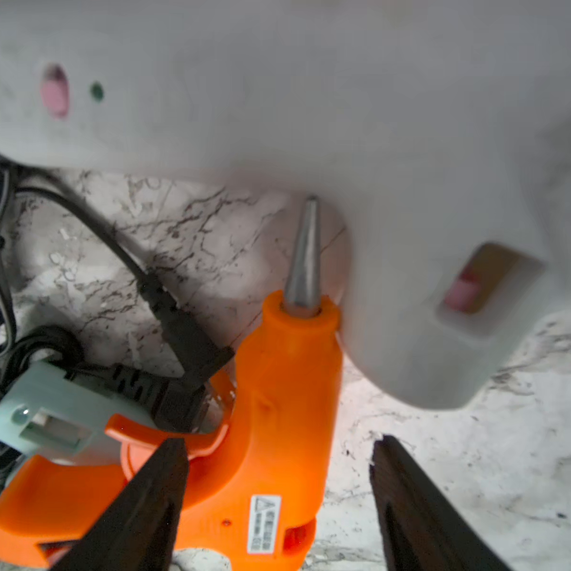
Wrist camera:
1. I want to know how far the orange hot melt glue gun is from the camera. Give it in inches.
3.5 in
